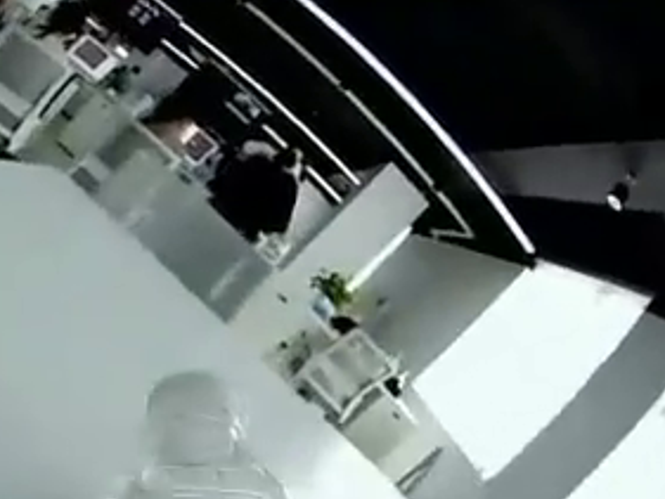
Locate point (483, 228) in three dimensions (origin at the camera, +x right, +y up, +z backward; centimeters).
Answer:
(175.7, 29.2, -562.2)

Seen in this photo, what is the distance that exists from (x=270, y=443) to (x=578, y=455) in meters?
2.733

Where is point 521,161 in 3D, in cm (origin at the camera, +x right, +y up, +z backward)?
(162.6, 77.6, -401.3)

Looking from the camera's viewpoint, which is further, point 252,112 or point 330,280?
point 330,280

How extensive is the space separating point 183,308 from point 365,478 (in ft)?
1.747

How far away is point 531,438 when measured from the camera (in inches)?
120.13

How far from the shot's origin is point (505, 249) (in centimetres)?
536.4

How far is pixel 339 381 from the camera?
3.402m

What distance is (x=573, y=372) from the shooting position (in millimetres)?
3273

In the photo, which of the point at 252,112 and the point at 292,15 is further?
the point at 292,15

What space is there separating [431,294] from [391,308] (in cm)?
60.3

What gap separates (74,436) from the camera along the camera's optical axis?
0.327m

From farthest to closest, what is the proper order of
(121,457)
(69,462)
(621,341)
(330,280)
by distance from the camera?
(330,280) > (621,341) > (121,457) > (69,462)

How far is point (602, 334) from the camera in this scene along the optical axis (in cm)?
335.8

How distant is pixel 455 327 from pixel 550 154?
1988 millimetres

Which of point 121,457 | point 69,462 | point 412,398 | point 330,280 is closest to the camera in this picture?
point 69,462

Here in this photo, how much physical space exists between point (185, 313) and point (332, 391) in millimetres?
2690

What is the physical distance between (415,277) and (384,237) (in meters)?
0.730

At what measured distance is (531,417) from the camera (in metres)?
3.230

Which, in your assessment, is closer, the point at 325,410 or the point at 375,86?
the point at 325,410

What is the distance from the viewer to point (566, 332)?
3676 millimetres

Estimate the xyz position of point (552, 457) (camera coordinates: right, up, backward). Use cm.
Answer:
(148.0, -120.3, -279.3)

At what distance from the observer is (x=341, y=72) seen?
17.510ft
